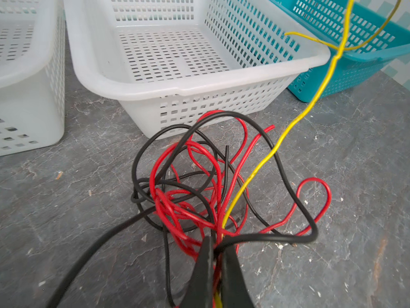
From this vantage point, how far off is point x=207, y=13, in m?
0.369 metres.
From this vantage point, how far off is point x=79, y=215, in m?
0.171 metres.
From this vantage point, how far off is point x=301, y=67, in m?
0.165 metres.
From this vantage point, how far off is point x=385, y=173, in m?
0.247 metres.
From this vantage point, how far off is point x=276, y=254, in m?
0.173 metres.
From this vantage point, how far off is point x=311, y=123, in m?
0.285 metres.
